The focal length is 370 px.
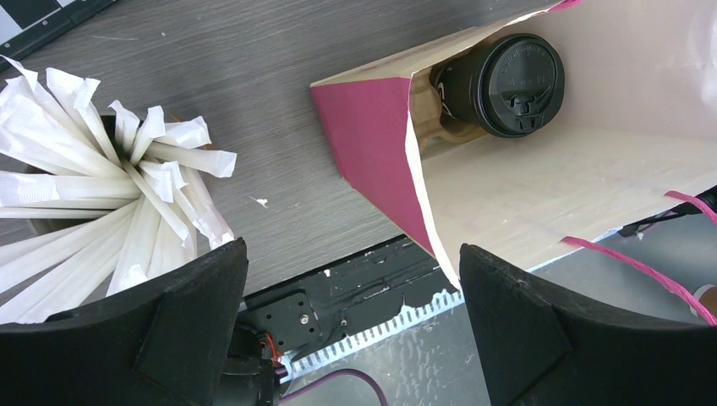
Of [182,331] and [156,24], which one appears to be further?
[156,24]

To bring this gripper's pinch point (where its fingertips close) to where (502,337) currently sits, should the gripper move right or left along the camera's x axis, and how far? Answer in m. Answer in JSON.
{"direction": "right", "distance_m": 0.044}

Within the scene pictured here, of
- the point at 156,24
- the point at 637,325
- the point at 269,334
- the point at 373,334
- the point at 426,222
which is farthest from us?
the point at 373,334

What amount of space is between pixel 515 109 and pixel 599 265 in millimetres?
388

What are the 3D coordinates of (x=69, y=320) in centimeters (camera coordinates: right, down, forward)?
(-5.6, 2.2, 7.0)

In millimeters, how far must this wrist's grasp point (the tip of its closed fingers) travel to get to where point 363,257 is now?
314

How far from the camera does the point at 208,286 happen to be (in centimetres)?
11.0

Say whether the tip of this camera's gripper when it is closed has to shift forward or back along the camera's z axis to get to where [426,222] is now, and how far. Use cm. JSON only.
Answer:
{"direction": "forward", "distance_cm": 2.7}

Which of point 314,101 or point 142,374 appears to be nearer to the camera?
point 142,374

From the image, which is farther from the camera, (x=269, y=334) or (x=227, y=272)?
(x=269, y=334)

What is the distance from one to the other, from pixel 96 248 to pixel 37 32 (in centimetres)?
21.4

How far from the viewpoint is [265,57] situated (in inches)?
14.78

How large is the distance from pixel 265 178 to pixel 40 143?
239 mm

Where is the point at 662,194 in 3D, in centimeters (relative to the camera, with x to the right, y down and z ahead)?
(18.9, -0.7, 22.4)

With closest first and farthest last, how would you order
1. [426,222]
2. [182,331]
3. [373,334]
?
[182,331], [426,222], [373,334]

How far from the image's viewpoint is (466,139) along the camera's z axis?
1.390 ft

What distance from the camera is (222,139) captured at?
1.261ft

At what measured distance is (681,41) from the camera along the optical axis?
0.246 m

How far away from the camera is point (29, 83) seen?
0.153 meters

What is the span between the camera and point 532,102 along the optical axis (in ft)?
1.079

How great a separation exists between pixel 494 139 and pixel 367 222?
0.571ft

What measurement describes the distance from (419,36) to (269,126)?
19.8 cm

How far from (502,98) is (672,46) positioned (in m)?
0.116

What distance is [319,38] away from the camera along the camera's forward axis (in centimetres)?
38.5

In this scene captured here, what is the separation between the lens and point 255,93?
38.1 cm

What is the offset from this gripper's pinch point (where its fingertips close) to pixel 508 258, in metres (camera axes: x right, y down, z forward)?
(0.088, 0.012, 0.058)

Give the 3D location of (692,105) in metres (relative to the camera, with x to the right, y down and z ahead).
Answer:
(0.232, -0.070, 0.252)
